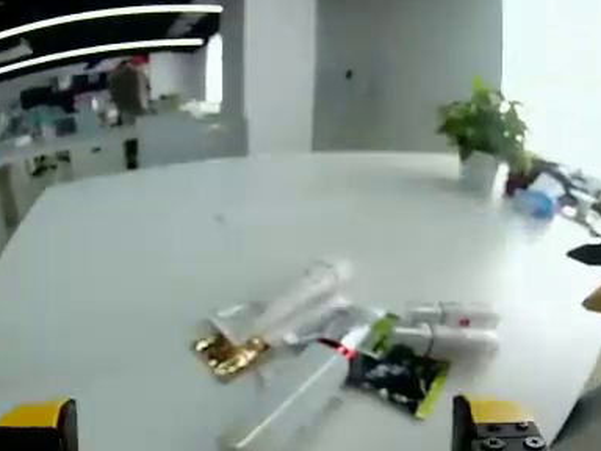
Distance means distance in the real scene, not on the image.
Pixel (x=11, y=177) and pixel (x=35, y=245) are 250.2 cm apart.
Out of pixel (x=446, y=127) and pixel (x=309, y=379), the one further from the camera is pixel (x=446, y=127).
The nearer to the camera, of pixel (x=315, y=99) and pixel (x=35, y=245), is pixel (x=35, y=245).
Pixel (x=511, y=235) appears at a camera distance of 64.9 cm.
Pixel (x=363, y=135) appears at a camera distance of 317.9 cm.
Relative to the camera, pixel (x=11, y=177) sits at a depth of 200.2 cm.
